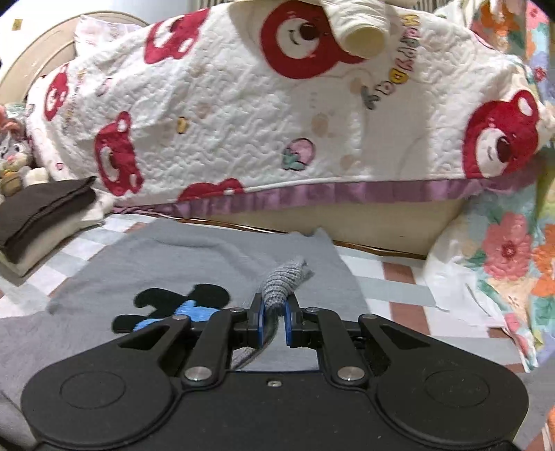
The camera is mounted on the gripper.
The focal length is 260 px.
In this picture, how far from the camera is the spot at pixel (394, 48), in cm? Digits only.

36.0

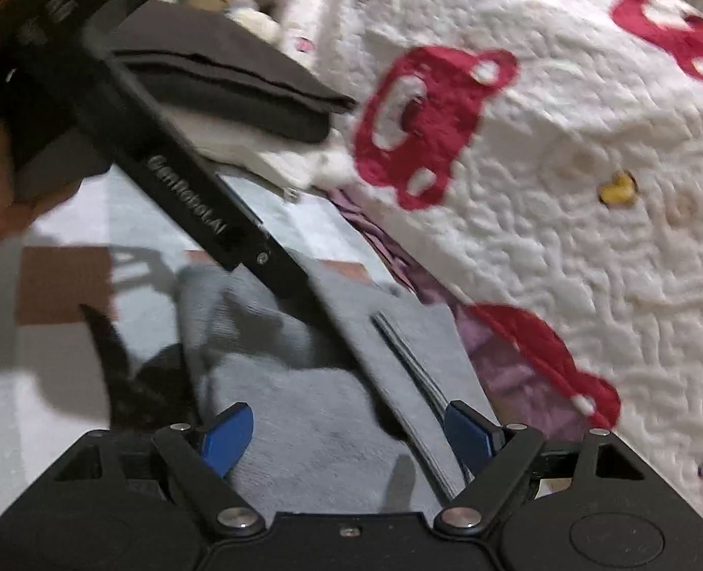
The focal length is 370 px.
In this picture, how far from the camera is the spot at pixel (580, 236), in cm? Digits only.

30.7

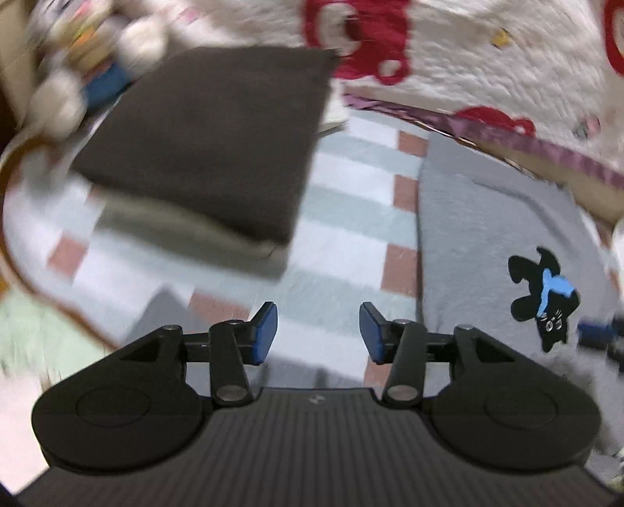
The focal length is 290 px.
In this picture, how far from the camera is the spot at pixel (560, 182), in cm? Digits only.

52.0

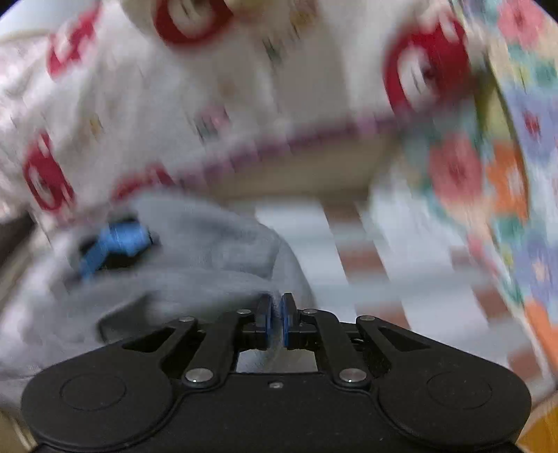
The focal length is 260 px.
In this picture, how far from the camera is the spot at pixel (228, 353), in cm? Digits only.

7.0

